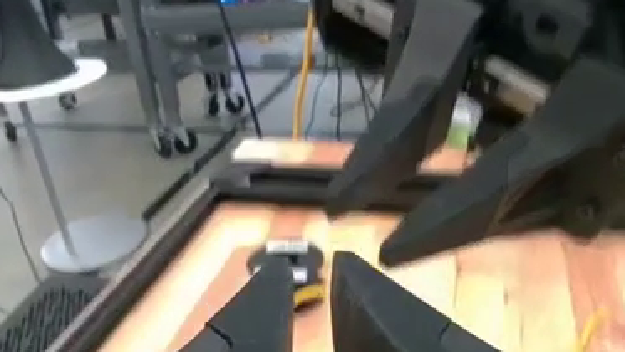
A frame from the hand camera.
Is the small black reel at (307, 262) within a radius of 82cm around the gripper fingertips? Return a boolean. true
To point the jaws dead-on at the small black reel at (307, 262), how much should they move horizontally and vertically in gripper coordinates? right by 2.4cm, down by 16.3cm
